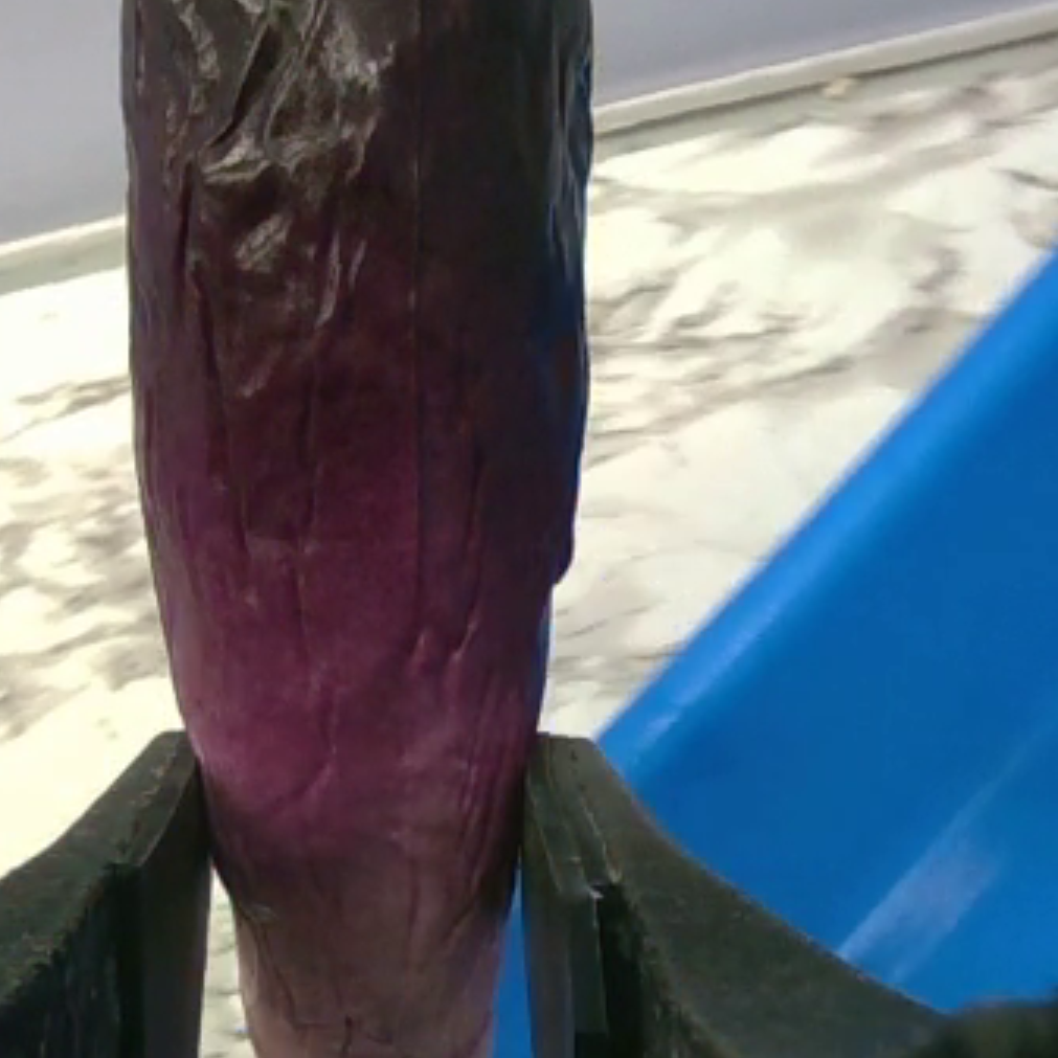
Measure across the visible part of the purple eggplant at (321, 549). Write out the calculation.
Real span ≈ 3.7 cm
Opposite edges: (152, 549), (569, 549)
Apparent span = 569 - 152 = 417 px
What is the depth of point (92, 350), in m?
0.634
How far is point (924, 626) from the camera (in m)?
0.329
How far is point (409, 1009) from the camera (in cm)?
14.3
